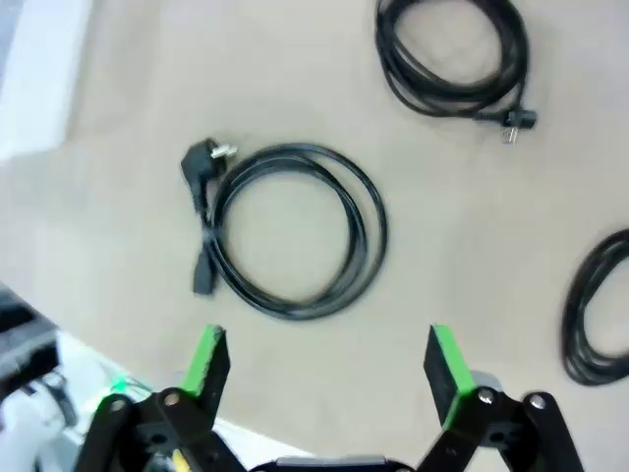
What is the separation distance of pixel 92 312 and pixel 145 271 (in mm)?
134

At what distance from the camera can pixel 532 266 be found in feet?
0.874

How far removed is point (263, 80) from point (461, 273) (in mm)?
244

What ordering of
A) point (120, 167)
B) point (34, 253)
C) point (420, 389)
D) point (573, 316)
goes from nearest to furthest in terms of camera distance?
point (573, 316), point (420, 389), point (120, 167), point (34, 253)

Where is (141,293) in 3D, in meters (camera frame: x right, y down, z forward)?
(-0.205, 0.059, 0.380)

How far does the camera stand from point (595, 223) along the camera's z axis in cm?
24.4

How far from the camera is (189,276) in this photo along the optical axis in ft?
1.167

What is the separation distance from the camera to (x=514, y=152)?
0.255 meters

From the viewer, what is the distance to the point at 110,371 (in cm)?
62.5

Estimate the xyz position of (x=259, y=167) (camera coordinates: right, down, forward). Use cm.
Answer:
(-5.0, -6.7, 30.8)

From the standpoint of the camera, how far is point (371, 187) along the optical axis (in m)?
0.288

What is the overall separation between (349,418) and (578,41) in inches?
16.89

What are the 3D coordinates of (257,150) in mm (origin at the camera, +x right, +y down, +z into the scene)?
(-54, -84, 312)

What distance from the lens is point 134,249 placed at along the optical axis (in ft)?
1.218

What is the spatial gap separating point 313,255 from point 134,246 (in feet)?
0.698

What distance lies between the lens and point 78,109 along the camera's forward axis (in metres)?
0.363

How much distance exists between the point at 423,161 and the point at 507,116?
0.080 metres

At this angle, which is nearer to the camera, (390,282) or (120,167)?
(390,282)

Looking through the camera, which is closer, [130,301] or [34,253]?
[130,301]

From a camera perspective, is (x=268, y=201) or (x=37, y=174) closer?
(x=268, y=201)

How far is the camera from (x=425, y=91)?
26.0 centimetres

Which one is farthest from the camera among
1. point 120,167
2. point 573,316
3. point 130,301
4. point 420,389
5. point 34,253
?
point 34,253

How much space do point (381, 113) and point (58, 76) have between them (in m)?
0.383
